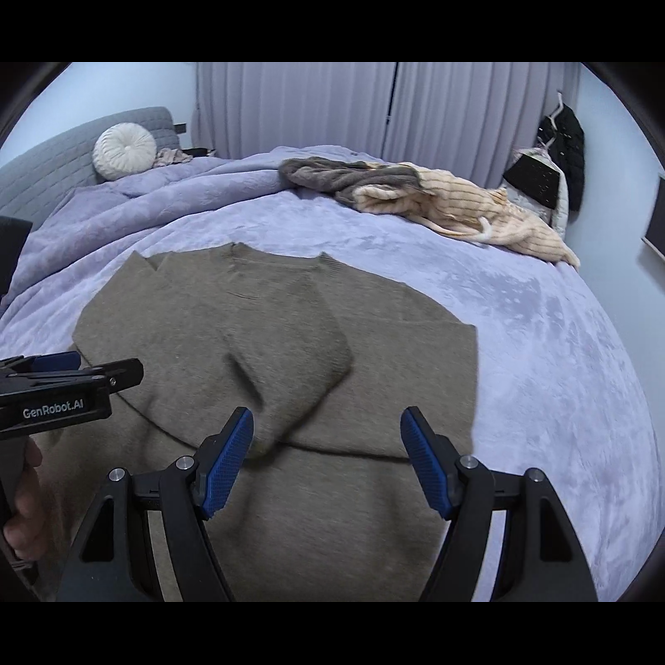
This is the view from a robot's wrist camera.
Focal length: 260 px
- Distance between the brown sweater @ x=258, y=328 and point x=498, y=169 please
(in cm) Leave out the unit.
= 201
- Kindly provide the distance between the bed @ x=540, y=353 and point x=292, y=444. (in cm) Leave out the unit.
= 33
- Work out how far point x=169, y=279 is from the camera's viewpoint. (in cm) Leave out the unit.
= 29
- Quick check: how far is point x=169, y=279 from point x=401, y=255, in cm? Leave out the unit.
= 33
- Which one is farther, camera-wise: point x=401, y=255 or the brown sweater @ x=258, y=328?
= point x=401, y=255
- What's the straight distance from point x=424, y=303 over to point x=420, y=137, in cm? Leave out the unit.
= 168
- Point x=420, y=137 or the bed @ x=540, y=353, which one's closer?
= bed @ x=540, y=353
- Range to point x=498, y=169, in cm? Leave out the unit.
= 115
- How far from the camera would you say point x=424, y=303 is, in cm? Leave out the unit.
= 28
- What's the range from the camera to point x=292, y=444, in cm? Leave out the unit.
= 17
